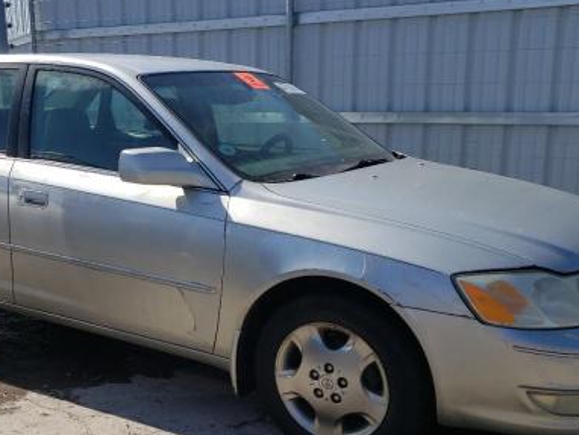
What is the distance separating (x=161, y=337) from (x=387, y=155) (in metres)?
1.64

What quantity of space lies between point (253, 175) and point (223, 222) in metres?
0.30

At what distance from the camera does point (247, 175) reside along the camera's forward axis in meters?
3.46

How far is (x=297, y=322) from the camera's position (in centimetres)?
316

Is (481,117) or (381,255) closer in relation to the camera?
(381,255)

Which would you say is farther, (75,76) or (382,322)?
(75,76)

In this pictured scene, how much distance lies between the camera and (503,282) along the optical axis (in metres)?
2.88

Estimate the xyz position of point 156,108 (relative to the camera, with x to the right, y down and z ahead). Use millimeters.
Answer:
(-615, -505, 3627)

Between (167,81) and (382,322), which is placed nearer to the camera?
(382,322)

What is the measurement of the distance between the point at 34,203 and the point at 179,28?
475 centimetres

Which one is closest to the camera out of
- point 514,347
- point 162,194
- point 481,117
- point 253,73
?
point 514,347

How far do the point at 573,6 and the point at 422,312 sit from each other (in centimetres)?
433

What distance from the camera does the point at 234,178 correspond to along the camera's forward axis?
3.41 m

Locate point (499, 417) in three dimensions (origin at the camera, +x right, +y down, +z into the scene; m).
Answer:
(0.77, 0.73, 2.92)

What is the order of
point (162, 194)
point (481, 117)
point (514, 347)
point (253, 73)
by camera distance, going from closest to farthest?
point (514, 347) < point (162, 194) < point (253, 73) < point (481, 117)

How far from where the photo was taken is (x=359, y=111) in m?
7.38

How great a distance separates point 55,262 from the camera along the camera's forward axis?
3.75 meters

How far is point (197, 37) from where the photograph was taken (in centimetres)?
811

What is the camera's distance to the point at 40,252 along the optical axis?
12.4 feet

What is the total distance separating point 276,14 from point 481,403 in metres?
5.47

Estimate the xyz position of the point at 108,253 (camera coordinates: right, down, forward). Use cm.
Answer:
(-84, 17, 357)

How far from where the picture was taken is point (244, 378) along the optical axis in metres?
3.40

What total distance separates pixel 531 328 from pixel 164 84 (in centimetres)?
204
